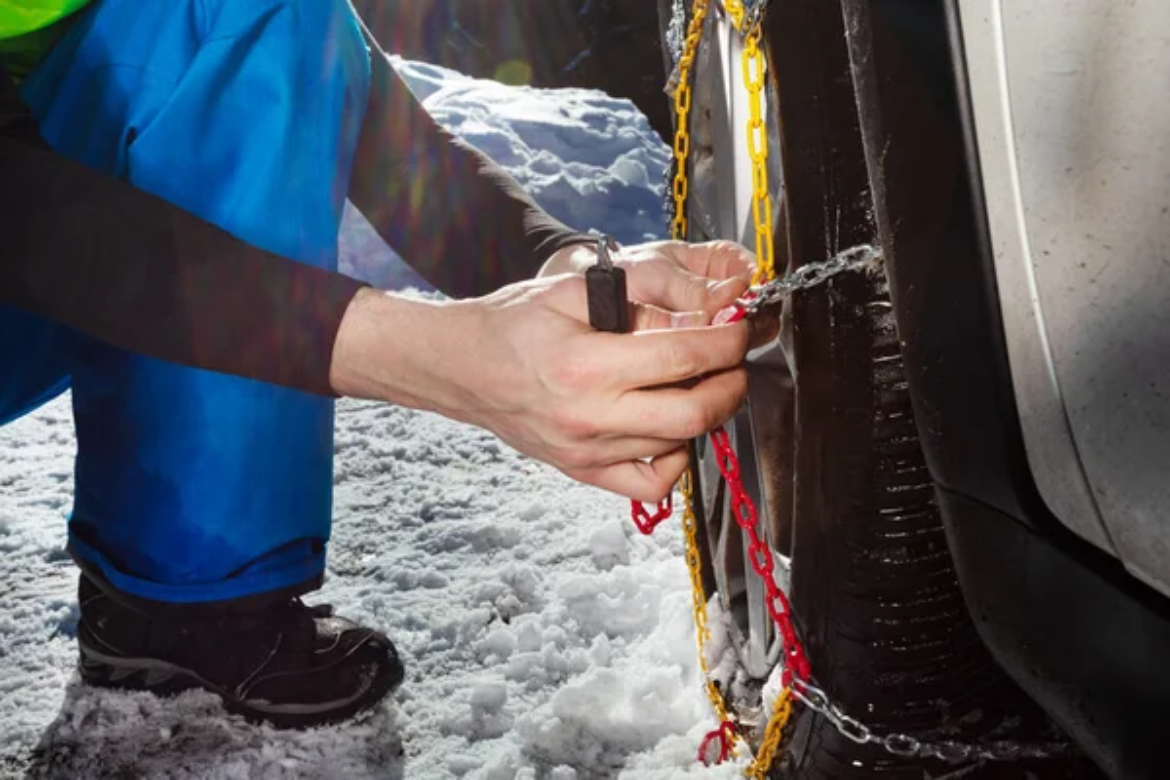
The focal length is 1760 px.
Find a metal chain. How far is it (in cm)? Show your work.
Pixel: (915, 743)
Endpoints: (792, 693), (1065, 753)
Apparent size = √((1065 - 792)² + (753 - 693)²) = 280 px
True size ≈ 18.7 cm
Distance from the camera = focal length · true size / apparent size = 1760 · 18.7 / 280 = 117.5 cm
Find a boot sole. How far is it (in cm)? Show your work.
Pixel: (234, 704)
Endpoints: (78, 669), (394, 689)
Apparent size = √((394 - 78)² + (689 - 669)²) = 317 px
True size ≈ 28.5 cm
Distance from the camera = focal length · true size / apparent size = 1760 · 28.5 / 317 = 158.2 cm
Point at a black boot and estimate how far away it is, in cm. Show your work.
Pixel: (242, 660)
Endpoints: (78, 636), (402, 675)
Apparent size = √((402 - 78)² + (675 - 636)²) = 326 px
True size ≈ 29.3 cm
Distance from the camera = focal length · true size / apparent size = 1760 · 29.3 / 326 = 158.2 cm
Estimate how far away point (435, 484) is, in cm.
201.1
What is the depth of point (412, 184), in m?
1.60
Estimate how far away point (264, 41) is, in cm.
148.0
